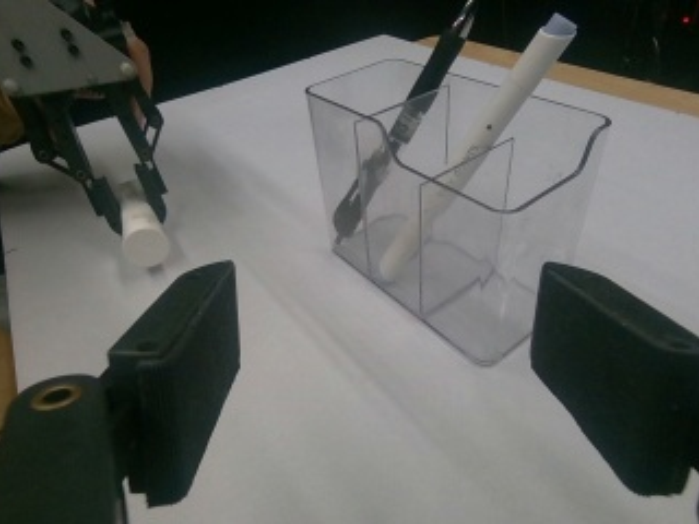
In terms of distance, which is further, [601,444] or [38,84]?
[38,84]

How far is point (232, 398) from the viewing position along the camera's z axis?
0.721 feet

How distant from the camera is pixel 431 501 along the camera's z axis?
0.177m

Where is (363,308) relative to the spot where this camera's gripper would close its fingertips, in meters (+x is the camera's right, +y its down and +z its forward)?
(0.002, 0.019, 0.145)

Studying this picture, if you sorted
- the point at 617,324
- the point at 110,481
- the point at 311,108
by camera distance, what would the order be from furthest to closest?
1. the point at 311,108
2. the point at 617,324
3. the point at 110,481

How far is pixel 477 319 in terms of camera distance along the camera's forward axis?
0.208 m

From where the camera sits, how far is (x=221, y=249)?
1.021 feet

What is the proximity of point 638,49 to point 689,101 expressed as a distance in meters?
1.556

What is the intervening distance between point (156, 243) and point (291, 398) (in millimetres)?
141

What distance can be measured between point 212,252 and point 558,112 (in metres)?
0.215

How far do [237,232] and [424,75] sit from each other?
163 mm

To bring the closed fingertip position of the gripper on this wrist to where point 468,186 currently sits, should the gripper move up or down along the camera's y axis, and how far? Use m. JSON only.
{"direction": "up", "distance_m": 0.041}

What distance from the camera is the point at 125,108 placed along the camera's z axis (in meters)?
0.292

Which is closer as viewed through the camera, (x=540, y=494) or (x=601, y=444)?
(x=601, y=444)

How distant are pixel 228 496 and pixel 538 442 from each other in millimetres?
125

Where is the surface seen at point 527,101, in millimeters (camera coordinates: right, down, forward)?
(77, -69, 207)

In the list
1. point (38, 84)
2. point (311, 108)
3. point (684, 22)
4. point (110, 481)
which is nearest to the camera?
point (110, 481)

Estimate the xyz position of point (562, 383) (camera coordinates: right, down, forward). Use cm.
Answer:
(4.0, 2.3, 9.1)

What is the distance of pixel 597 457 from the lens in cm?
18.5

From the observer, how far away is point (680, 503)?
0.170 metres

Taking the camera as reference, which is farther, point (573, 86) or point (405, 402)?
point (573, 86)

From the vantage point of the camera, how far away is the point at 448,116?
246 mm

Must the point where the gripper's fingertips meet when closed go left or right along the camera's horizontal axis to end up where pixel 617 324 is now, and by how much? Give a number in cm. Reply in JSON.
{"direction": "right", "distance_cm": 3.7}

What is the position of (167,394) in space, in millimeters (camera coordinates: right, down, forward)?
(-25, 18, 64)

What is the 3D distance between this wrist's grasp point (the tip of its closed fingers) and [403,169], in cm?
9.7

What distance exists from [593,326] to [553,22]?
15.3 centimetres

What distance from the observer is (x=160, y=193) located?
31.9 centimetres
